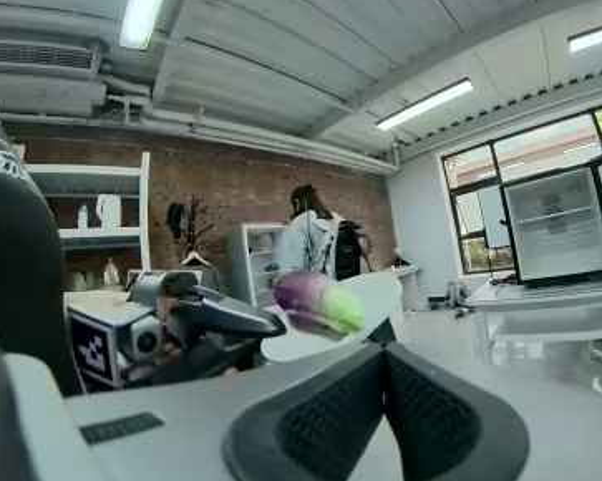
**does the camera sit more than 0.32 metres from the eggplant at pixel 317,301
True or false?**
False.

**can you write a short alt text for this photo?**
a wrist camera view of a robot gripper in a bright room with a brick wall and a person in the background.

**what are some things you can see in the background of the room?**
shelves, a coat rack, a person, a brick wall, windows, ceiling lights

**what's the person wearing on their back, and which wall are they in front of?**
they have a black backpack on their back and are in front of the brick wall.

